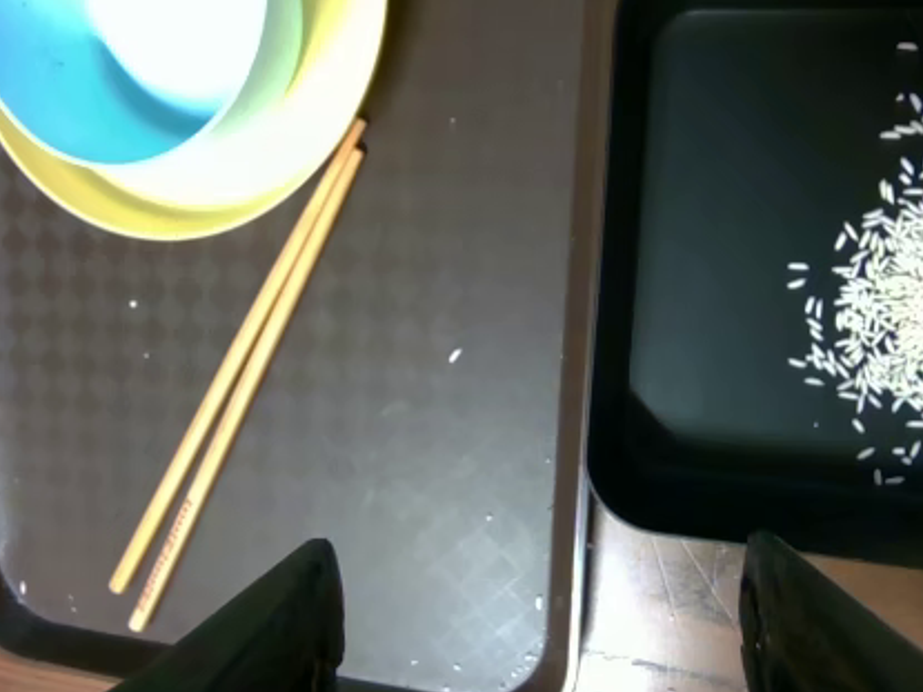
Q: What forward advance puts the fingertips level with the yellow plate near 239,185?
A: 0.214 m
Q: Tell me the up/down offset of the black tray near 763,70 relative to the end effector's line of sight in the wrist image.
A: up by 0.051 m
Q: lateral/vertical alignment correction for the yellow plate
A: left by 0.116 m, up by 0.006 m
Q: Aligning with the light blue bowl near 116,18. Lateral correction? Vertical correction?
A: left by 0.169 m, up by 0.067 m
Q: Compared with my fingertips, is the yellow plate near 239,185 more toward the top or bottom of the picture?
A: top
